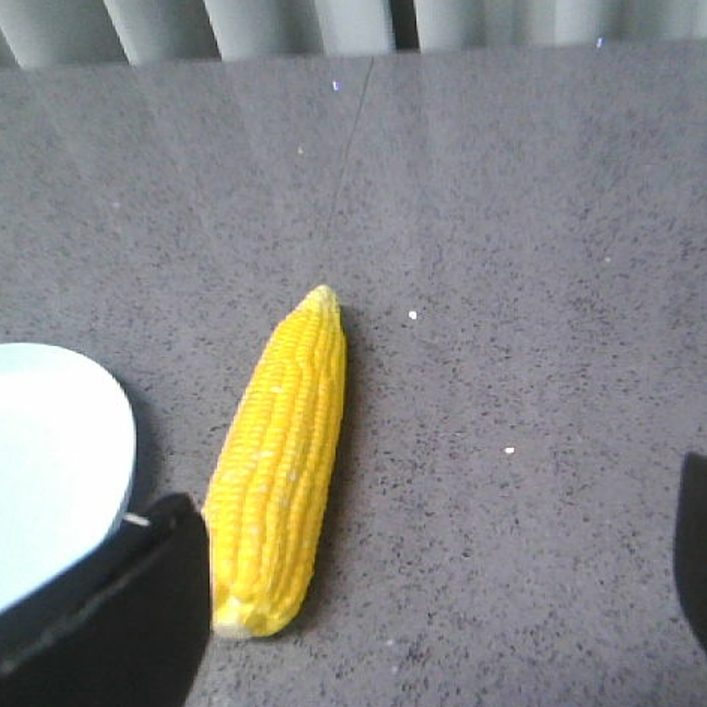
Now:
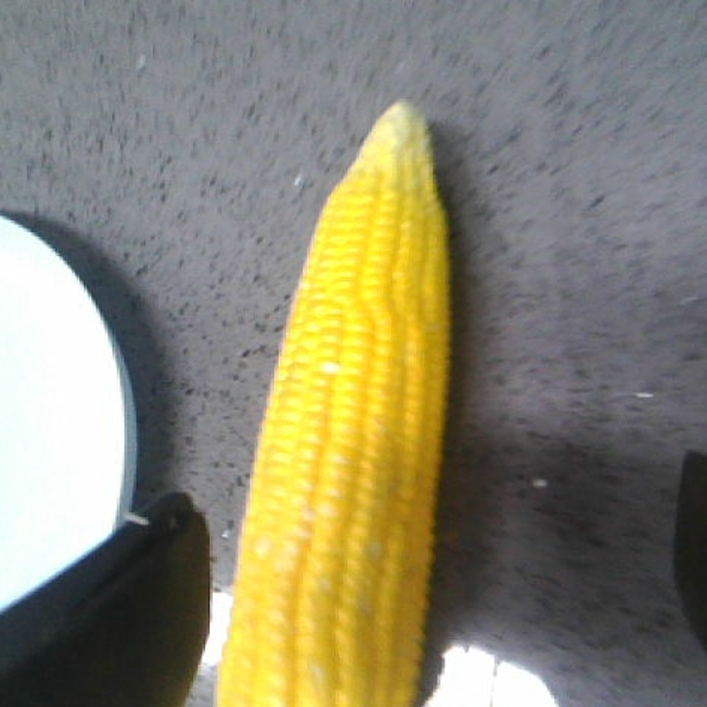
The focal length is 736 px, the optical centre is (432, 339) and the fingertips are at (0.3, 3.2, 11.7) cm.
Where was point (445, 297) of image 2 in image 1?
[343, 373]
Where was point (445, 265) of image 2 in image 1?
[344, 358]
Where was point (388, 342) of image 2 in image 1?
[309, 380]
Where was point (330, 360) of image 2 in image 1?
[274, 385]
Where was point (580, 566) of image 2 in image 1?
[417, 528]
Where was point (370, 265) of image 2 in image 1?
[301, 346]
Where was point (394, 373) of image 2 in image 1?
[311, 395]
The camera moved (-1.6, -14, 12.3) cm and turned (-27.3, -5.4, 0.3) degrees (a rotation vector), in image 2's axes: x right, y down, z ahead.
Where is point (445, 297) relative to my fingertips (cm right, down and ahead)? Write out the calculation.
In image 1: (343, 373)
Lens distortion: small
Without the rotation = (343, 373) rotated by (27.3, 5.4, -0.3) degrees = (408, 2)
Disparity in y = 2 - 297 = -295 px
Pixels from centre = 2 - 339 = -337 px
Depth = (focal length * move down - pixels from centre * move ahead) / disparity = (736 * (-14) - (-337) * 12.3) / (-295) = (-10304 - (-4145.1)) / (-295) = -6158.9 / (-295) = 20.9 cm
Right of the camera = (x - centre x) * depth / focal length = (445 - 432) * 20.9 / 736 = 0.4 cm
Down from the camera = (y - centre y) * depth / focal length = (297 - 339) * 20.9 / 736 = -1.2 cm
From the fingertips = (right, down, depth) - fingertips = (0.4, -1.2, 20.9) - (0.3, 3.2, 11.7) = (0.1, -4.4, 9.2) cm
Between the fingers? no
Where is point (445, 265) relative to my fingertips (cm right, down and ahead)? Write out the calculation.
In image 1: (344, 358)
Lens distortion: small
Without the rotation = (344, 358) rotated by (27.3, 5.4, -0.3) degrees = (408, -16)
Disparity in y = -16 - 265 = -281 px
Pixels from centre = -16 - 339 = -355 px
Depth = (focal length * move down - pixels from centre * move ahead) / disparity = (736 * (-14) - (-355) * 12.3) / (-281) = (-10304 - (-4366.5)) / (-281) = -5937.5 / (-281) = 21.1 cm
Right of the camera = (x - centre x) * depth / focal length = (445 - 432) * 21.1 / 736 = 0.4 cm
Down from the camera = (y - centre y) * depth / focal length = (265 - 339) * 21.1 / 736 = -2.1 cm
From the fingertips = (right, down, depth) - fingertips = (0.4, -2.1, 21.1) - (0.3, 3.2, 11.7) = (0.1, -5.3, 9.4) cm
Between the fingers? no
